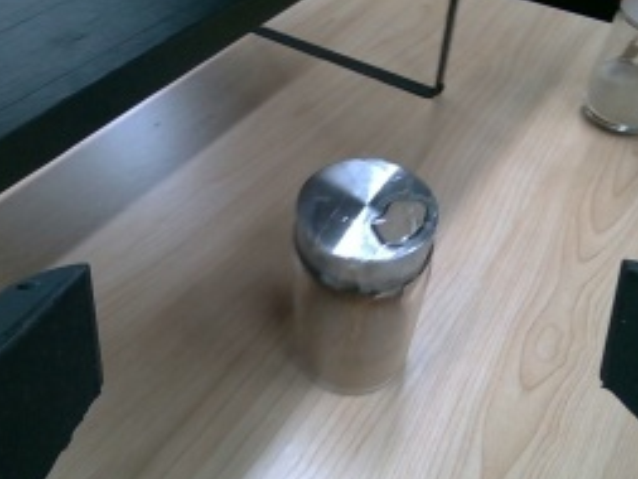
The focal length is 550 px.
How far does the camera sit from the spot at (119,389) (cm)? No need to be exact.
~30 centimeters
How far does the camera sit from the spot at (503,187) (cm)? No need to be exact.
~41 centimeters
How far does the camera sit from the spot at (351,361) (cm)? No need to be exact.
~28 centimeters
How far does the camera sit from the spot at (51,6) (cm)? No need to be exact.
~24 centimeters
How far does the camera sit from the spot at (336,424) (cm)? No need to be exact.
~29 centimeters
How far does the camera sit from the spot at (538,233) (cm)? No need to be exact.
~38 centimeters
